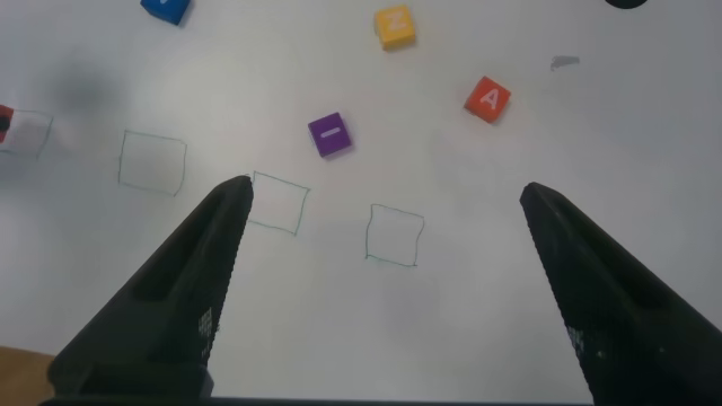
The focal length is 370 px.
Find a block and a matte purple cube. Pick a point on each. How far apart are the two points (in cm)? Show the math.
Block: at (490, 96), depth ~ 32.8 cm
Matte purple cube: at (329, 133), depth ~ 32.1 cm
Offset across the image ~ 14.8 cm
Depth offset = 32.8 - 32.1 = 0.7 cm
Distance = sqrt(offset across the image**2 + depth offset**2) = sqrt(14.8**2 + 0.7**2) = 14.8 cm
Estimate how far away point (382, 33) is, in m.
0.327
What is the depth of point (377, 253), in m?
0.334
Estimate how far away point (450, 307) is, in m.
0.334
